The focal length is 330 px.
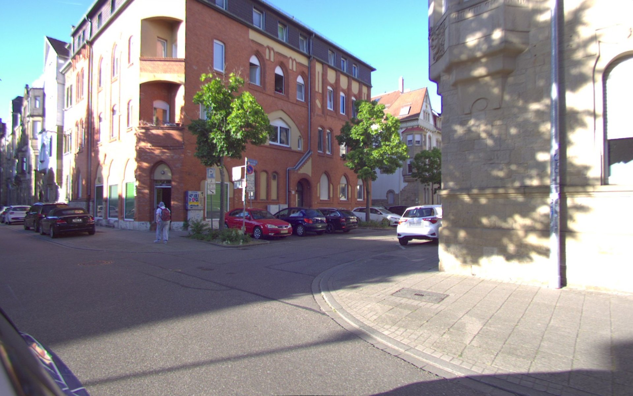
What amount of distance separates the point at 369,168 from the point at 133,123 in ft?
51.4

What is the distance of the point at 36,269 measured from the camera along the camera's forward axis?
776 centimetres

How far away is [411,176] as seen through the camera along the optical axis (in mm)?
42213

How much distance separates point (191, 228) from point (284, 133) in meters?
11.0

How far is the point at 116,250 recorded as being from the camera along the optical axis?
11.8m

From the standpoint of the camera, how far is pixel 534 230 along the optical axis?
602cm

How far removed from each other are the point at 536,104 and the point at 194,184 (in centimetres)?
1679

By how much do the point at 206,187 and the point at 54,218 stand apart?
7.10 meters

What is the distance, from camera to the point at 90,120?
24.1 metres

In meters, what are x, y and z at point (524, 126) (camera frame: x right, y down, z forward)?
(3.99, -1.28, 6.15)

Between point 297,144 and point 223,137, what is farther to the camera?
point 297,144

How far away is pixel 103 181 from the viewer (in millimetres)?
22283

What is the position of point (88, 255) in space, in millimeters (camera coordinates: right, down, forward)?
(-7026, 1797, 10338)

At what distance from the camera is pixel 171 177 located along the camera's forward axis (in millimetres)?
18405

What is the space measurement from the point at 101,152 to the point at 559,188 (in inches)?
997

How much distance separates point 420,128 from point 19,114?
2323 inches

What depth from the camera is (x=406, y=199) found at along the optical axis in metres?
42.9

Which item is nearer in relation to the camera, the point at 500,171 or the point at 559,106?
the point at 559,106

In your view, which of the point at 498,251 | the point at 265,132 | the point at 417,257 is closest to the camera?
the point at 498,251

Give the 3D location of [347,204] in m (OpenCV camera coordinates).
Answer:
(3.23, 0.68, 29.72)

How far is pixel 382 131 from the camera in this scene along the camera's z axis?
74.0ft

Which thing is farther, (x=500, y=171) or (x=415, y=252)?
(x=415, y=252)

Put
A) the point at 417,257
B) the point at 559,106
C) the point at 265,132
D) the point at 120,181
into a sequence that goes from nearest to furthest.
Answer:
the point at 559,106
the point at 417,257
the point at 265,132
the point at 120,181
